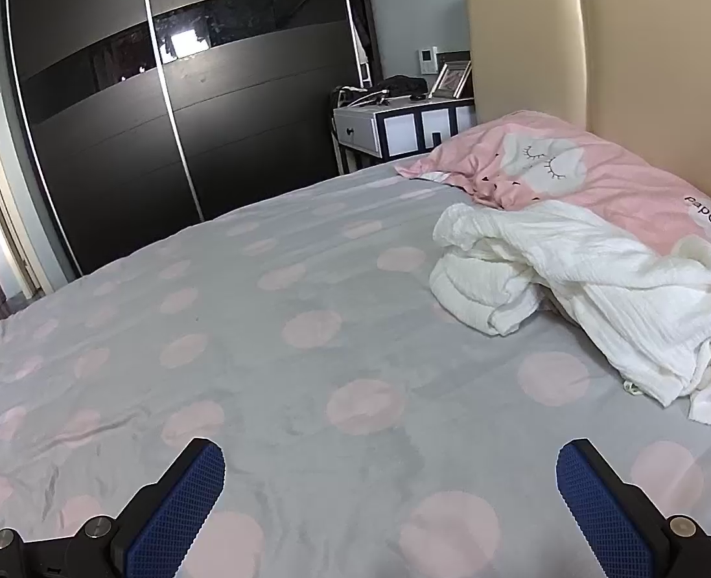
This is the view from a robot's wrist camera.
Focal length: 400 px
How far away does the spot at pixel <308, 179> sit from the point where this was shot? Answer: Roughly 189.5 centimeters from the viewpoint.
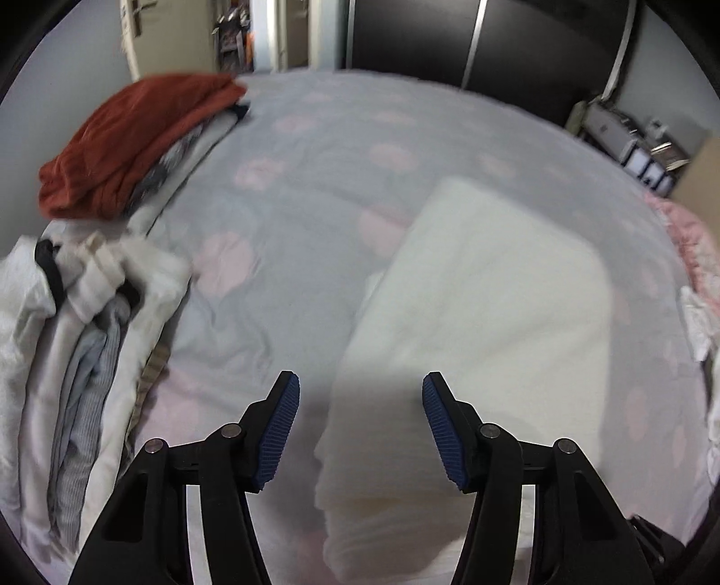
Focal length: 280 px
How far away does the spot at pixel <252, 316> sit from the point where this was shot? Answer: Roughly 21.2 centimeters from the viewpoint.
